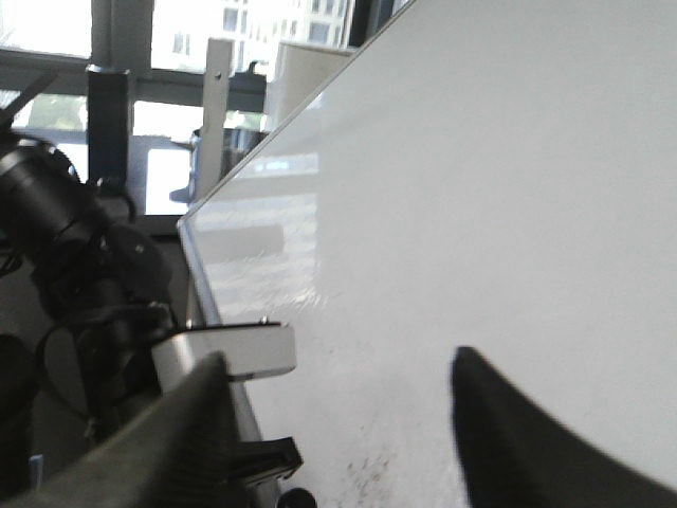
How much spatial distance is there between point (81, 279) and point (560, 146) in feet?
1.274

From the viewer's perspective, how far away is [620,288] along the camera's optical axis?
1.105ft

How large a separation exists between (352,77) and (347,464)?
631 mm

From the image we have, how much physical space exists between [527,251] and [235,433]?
0.346 meters

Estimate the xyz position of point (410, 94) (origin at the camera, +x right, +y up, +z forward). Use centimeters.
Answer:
(9.0, 19.5, 68.4)

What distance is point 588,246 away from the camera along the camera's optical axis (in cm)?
37.2

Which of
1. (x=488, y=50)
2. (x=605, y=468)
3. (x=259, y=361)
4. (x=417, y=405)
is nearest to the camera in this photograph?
(x=605, y=468)

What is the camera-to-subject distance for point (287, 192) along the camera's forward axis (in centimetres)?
74.5

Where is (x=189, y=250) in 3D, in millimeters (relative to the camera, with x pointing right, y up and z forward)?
(-241, -11, 818)

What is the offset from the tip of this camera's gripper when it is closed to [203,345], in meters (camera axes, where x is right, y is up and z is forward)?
(-0.071, -0.020, 0.145)

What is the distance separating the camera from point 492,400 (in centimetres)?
8.5

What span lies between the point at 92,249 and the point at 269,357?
0.486 feet

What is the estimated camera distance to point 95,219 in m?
0.339

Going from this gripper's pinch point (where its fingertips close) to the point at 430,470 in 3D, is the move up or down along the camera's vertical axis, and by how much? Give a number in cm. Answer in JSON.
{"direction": "down", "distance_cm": 11.9}

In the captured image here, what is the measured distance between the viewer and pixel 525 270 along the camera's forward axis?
0.394 metres

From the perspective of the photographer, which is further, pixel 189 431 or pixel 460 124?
pixel 460 124

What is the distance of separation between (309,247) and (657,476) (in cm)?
42.0

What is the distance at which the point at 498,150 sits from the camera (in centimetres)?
50.0

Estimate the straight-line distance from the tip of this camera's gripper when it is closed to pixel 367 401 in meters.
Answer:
0.314

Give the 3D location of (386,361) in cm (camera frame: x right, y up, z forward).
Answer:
(3.6, -9.8, 42.9)

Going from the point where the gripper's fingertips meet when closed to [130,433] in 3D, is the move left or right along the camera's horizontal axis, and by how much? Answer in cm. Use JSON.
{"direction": "left", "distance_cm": 3.4}

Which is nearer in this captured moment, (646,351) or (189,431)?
(189,431)

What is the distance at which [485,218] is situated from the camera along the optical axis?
456 mm

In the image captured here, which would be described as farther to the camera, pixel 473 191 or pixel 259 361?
pixel 473 191

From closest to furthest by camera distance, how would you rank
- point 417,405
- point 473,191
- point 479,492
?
point 479,492, point 417,405, point 473,191

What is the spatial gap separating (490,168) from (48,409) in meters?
0.446

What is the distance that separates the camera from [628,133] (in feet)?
1.350
